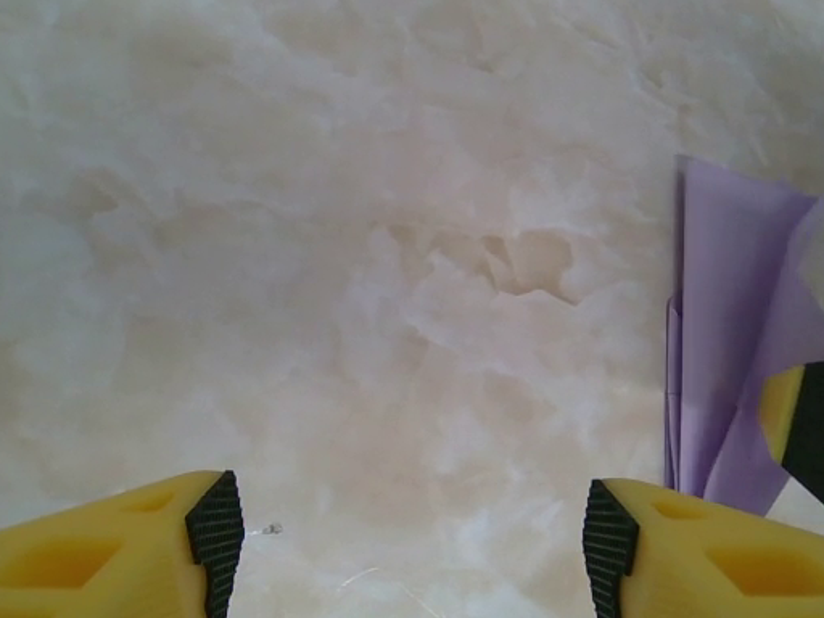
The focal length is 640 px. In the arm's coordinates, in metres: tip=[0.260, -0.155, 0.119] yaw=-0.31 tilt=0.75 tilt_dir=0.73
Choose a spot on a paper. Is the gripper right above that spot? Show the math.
Paper: pixel (747, 319)
Going straight down, the gripper lands at: (259, 444)
Error right in the image ≈ 0.210 m
Error up in the image ≈ 0.048 m
Image right, in the arm's axes = (cos(yaw), sin(yaw)) = (cos(-0.31), sin(-0.31)) = (0.952, -0.305)
Image up, in the arm's axes = (-sin(yaw), cos(yaw)) = (0.305, 0.952)
Move = error right × image right + error up × image up = 0.210 × (0.952, -0.305) + 0.048 × (0.305, 0.952) = (0.215, -0.018) m
Target = tip + move = (0.260, -0.155) + (0.215, -0.018) = (0.475, -0.173) m
Length of the move = √(0.215² + (-0.018)²) = 0.216 m
Lined up (within 0.02 m)? 0.216 ≥ 0.02, so no
